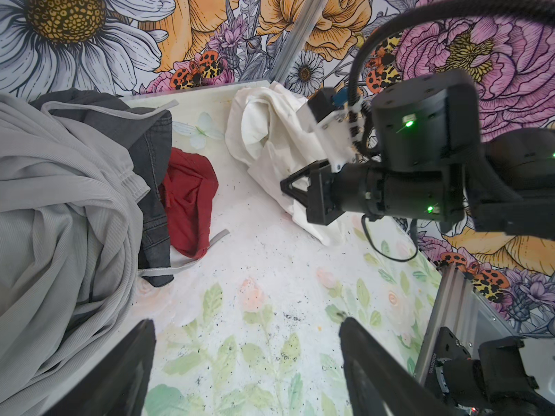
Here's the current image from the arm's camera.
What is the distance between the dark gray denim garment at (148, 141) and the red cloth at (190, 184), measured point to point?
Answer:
Approx. 9.3 cm
